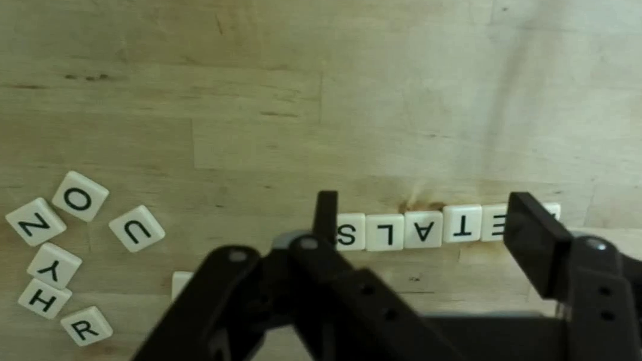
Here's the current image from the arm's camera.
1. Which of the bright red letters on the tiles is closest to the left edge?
The letters on the tiles are black, not red.
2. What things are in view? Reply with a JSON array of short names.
["letter tiles", "wooden surface", "black gripper"]
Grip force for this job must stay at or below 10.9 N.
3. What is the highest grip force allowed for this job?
The highest grip force allowed is 10.9 N.
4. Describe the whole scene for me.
A black gripper reaches over a light wooden surface. White letter tiles lie in a loose group on the left, and more are lined up in a row on the right, partly hidden by the gripper. The letters in the row appear upside down from this view.
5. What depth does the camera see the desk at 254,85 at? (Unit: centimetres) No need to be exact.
19 cm
